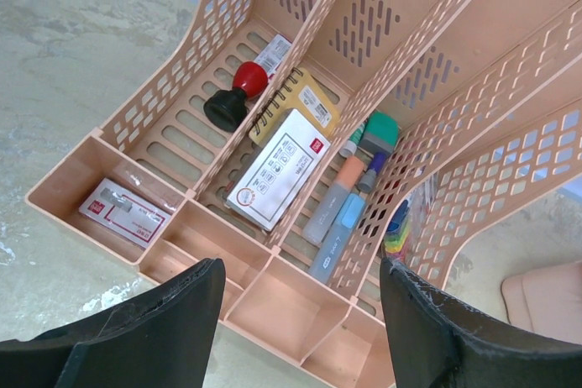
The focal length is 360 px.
Input: Which way should the camera turn, right or left, for the organizer at (517, 84) to leave the frame before whatever is at the centre of the current view does?
Output: left
Input: From the wrist camera's view, which side of the lid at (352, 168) faces away from the gripper: right or left?
Output: right
